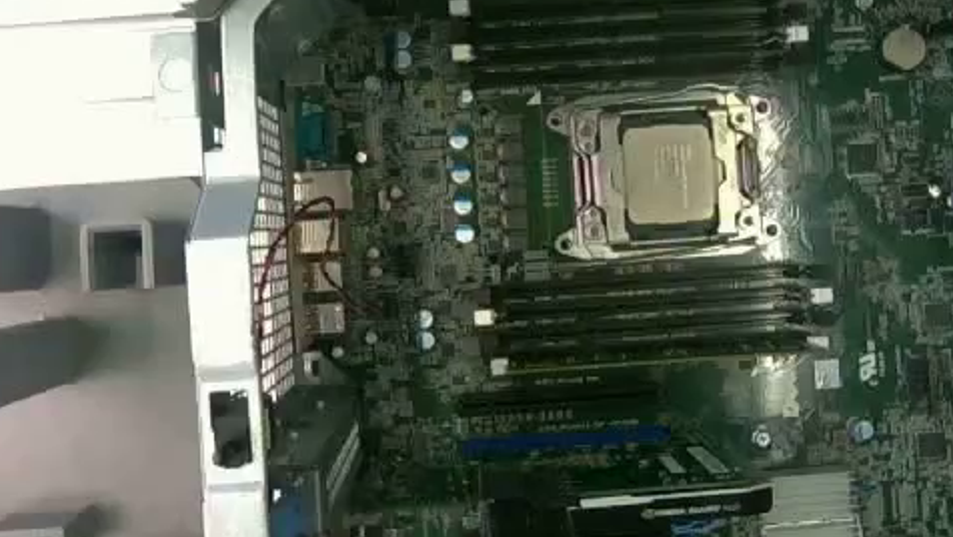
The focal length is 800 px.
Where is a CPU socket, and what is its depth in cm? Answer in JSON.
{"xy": [663, 163], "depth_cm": 35.3}
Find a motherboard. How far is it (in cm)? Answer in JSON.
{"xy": [635, 253], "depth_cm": 35.7}
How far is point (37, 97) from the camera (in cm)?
37.3
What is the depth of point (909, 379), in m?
0.360
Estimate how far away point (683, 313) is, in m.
0.356
